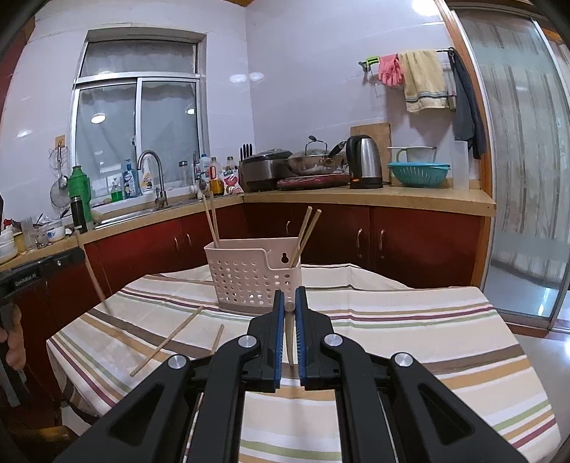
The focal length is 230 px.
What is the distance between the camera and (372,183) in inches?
34.23

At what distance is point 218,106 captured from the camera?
1.614 m

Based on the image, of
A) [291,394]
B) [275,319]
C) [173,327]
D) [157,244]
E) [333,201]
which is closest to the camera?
[275,319]

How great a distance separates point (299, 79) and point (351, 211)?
4.090 feet

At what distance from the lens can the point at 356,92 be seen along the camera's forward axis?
1154 millimetres

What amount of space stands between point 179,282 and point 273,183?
828 millimetres

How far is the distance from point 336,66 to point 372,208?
1.119m

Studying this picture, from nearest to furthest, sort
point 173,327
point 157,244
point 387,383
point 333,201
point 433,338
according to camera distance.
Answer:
point 387,383 → point 433,338 → point 173,327 → point 333,201 → point 157,244

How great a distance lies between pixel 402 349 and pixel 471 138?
3.284 feet

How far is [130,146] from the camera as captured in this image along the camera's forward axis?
4.290 ft

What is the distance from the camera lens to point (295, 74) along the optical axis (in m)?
1.418

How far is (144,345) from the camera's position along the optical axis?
13.40 inches

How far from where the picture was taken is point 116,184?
1176 millimetres

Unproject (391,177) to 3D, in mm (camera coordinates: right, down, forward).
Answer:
(566, -295, 1098)

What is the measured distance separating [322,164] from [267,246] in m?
0.764

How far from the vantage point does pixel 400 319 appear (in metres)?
0.363

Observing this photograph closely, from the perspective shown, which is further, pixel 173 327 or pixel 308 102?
pixel 308 102

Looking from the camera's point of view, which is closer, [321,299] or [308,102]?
[321,299]

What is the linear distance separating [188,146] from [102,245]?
121.2cm

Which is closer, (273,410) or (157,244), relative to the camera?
(273,410)

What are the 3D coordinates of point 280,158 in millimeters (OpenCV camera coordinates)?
(-28, -430, 1293)

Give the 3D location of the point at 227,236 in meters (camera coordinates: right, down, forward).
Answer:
(-0.302, 0.024, 1.167)

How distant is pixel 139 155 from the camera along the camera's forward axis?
132.4cm
